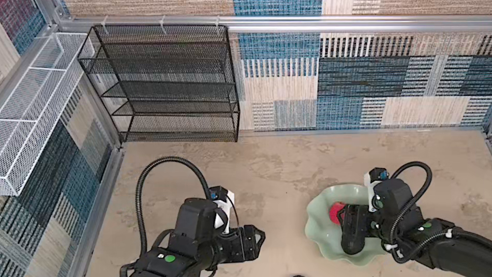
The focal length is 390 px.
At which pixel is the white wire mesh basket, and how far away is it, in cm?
(3, 163), 71.4 cm
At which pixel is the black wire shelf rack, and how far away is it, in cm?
(156, 83), 112.2 cm
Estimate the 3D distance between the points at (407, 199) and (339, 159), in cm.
47.4
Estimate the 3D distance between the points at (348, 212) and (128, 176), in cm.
67.4
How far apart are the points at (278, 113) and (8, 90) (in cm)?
68.3
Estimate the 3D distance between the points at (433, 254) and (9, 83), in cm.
87.1
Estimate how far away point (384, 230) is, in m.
0.762
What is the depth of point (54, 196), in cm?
94.9
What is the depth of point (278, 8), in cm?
96.0
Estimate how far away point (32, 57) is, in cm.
85.0
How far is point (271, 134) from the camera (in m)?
1.270
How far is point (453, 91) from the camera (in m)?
1.174
